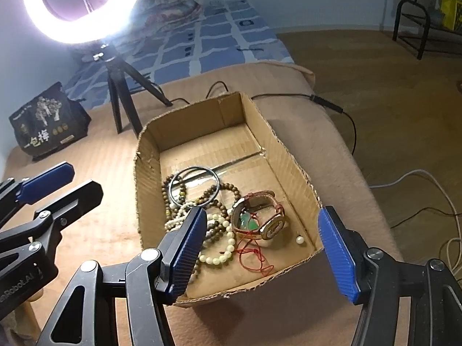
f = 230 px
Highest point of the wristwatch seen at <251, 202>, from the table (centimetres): 3.7
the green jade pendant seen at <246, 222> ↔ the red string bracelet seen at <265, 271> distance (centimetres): 6.0
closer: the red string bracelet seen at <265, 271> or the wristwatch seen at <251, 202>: red string bracelet
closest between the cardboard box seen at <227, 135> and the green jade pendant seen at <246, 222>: green jade pendant
